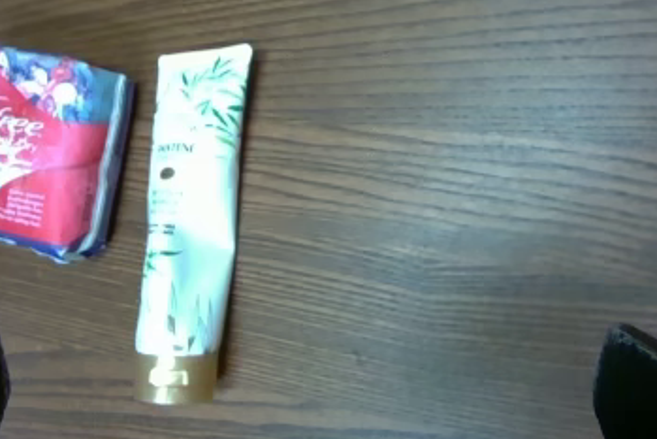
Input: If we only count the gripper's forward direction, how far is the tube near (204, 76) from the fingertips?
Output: 11.4 in
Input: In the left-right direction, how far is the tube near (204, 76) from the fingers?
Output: 2.4 in left
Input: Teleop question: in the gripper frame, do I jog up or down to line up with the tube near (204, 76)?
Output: down
